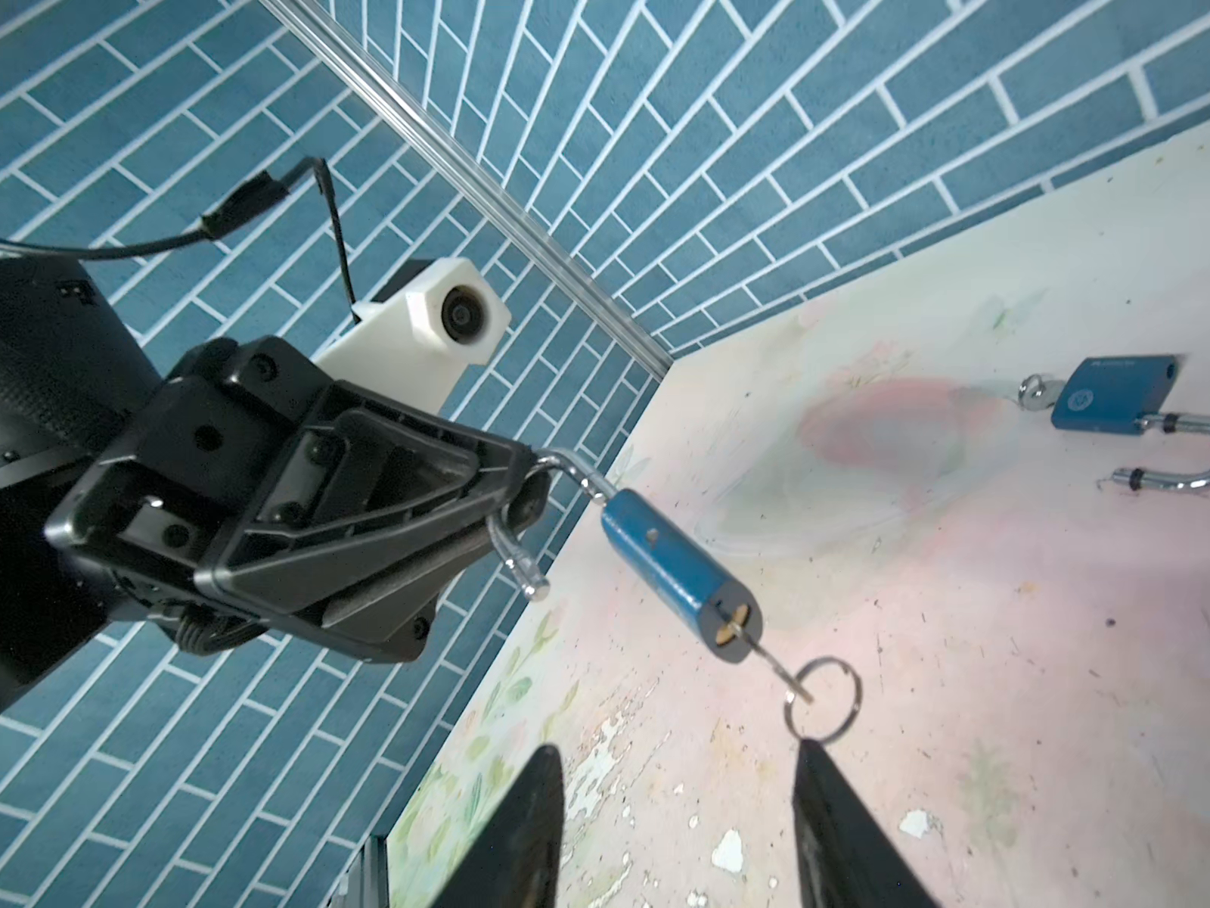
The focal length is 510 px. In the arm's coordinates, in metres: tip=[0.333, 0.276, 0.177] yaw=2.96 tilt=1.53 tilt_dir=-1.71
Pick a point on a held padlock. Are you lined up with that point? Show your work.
Held padlock: at (668, 566)
Going straight down, the gripper lands: below the image
Offset right in the image ≈ 0.016 m
Offset up in the image ≈ 0.029 m
Image right, in the arm's axes = (cos(yaw), sin(yaw)) = (cos(2.96), sin(2.96)) = (-0.984, 0.181)
Image up, in the arm's axes = (-sin(yaw), cos(yaw)) = (-0.181, -0.984)
Move = offset right × image right + offset up × image up = 0.016 × (-0.984, 0.181) + 0.029 × (-0.181, -0.984) = (-0.021, -0.026) m
Target = tip + move = (0.333, 0.276) + (-0.021, -0.026) = (0.312, 0.250) m
Length of the move = √((-0.021)² + (-0.026)²) = 0.033 m
Lined up (within 0.02 m)? 0.033 ≥ 0.02, so no
